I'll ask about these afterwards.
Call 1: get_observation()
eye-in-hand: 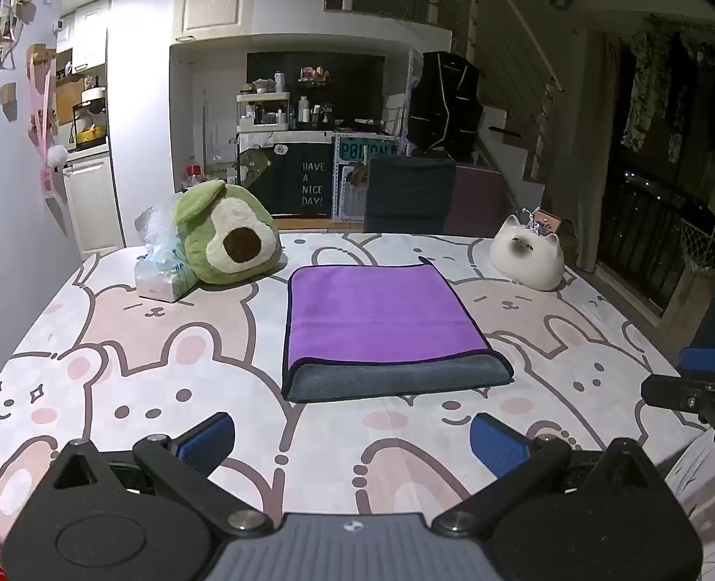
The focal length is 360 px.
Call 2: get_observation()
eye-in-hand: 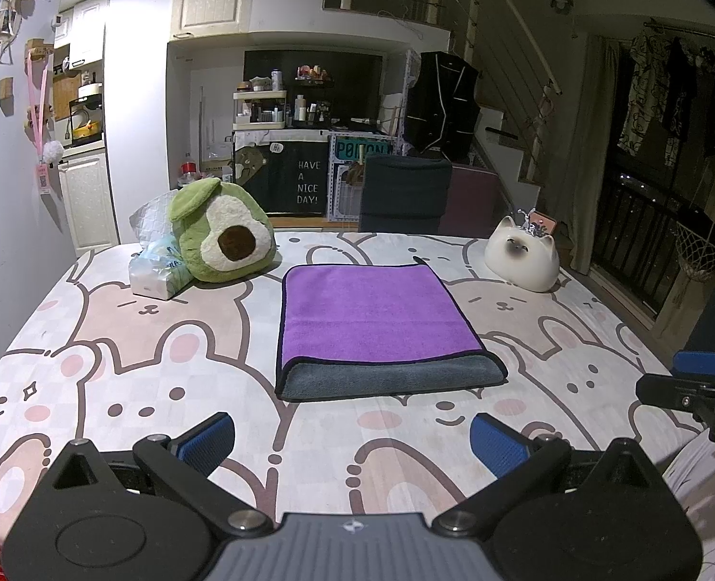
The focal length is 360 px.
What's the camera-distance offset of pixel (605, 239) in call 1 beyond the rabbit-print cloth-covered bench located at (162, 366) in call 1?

Approx. 7.3 feet.

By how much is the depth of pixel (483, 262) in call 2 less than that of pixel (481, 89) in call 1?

3.9 feet.

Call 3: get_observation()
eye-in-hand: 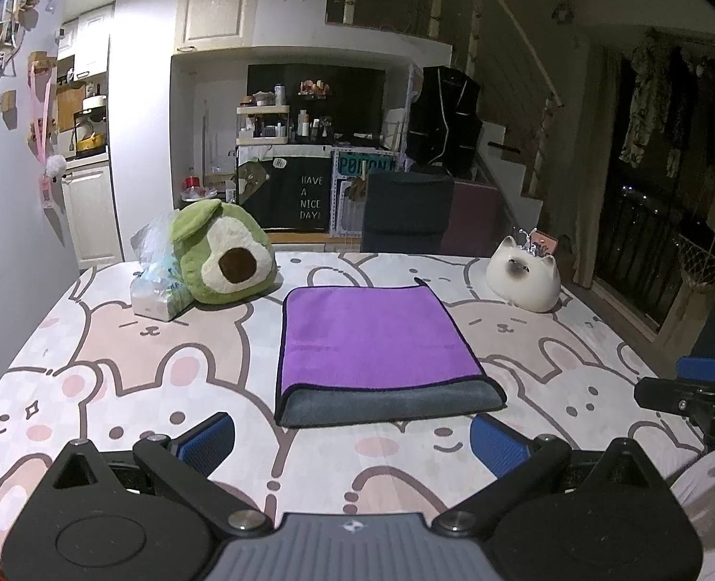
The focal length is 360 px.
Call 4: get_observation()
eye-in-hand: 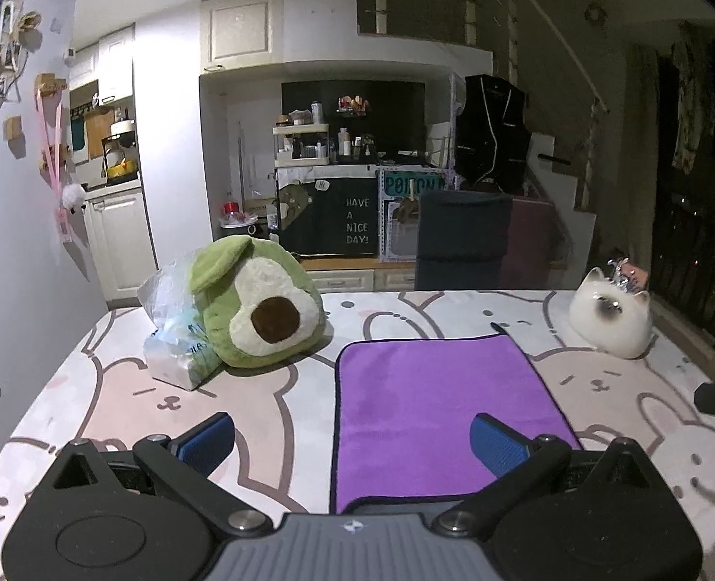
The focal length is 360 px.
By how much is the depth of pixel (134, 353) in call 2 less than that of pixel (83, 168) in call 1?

4.3 feet.

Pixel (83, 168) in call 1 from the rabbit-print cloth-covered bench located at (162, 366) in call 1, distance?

Approx. 7.2 feet.

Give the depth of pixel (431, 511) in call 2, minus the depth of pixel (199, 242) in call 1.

-0.9 feet.

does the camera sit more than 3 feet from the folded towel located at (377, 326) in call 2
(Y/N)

N.

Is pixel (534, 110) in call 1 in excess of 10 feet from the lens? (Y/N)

N.

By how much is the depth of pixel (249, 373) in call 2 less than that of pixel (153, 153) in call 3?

4.6 feet.

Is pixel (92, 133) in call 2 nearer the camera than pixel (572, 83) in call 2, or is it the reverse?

Pixel (92, 133) in call 2.

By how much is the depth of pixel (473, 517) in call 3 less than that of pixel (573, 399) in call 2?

1.2 feet.

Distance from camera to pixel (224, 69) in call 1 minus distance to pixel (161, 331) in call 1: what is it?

Approx. 5.0 feet.

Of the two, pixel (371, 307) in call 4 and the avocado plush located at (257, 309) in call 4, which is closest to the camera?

The avocado plush located at (257, 309) in call 4.

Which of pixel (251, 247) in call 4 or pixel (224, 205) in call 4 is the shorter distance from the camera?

Pixel (251, 247) in call 4.

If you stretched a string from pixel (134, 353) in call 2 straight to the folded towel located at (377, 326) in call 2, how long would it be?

Approx. 1.1 feet.

